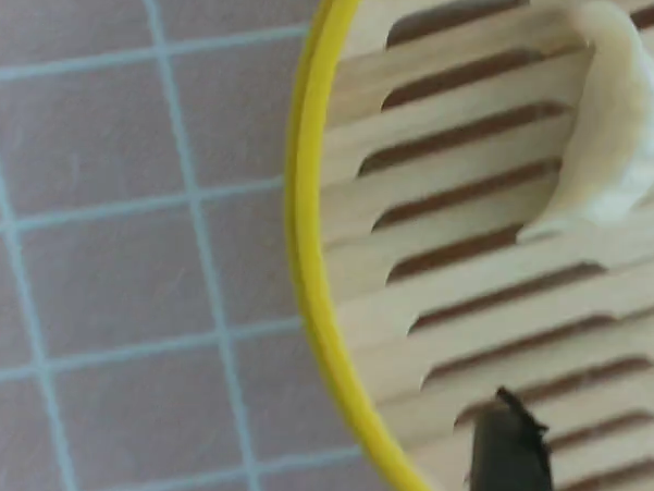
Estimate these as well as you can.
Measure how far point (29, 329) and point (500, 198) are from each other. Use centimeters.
approximately 12.6 cm
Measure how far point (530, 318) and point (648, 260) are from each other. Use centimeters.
approximately 3.2 cm
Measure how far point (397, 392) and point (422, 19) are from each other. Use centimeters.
approximately 9.0 cm
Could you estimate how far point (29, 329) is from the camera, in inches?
approximately 10.2 in
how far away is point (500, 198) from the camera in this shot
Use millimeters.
approximately 235 mm
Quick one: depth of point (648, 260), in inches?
approximately 9.4 in
